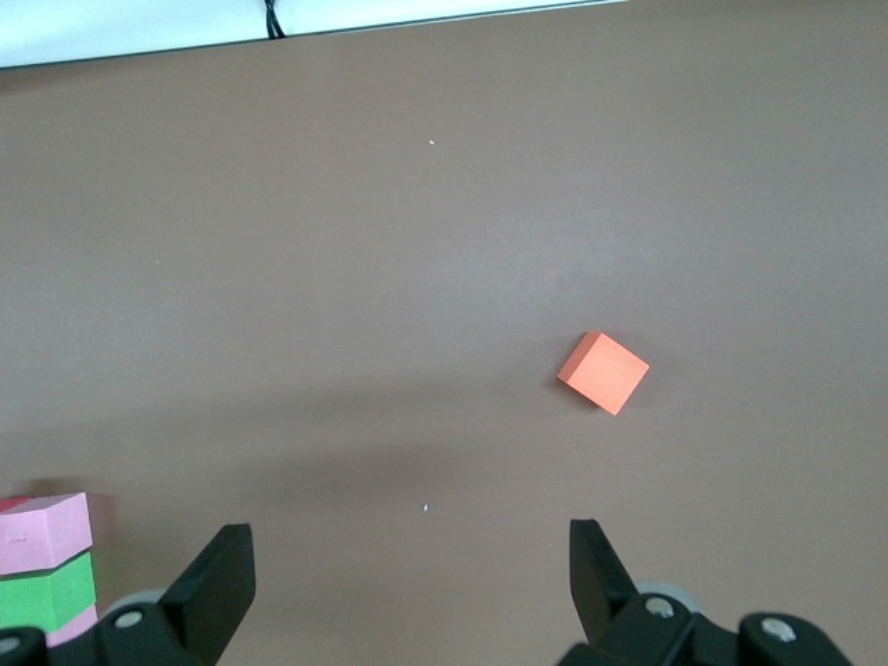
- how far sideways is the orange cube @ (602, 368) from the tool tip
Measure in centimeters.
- 16.9 centimeters right
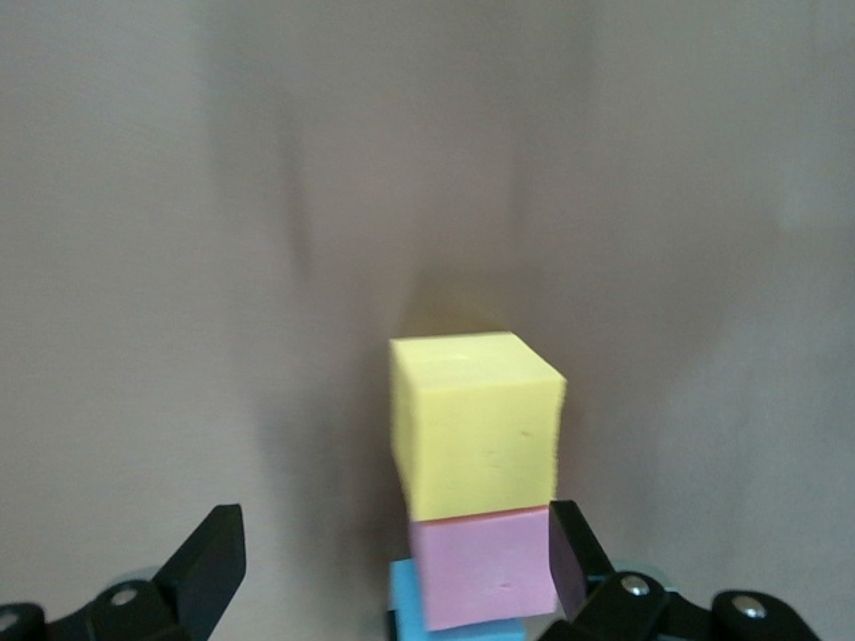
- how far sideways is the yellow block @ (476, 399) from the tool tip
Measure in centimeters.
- 2.7 centimeters right
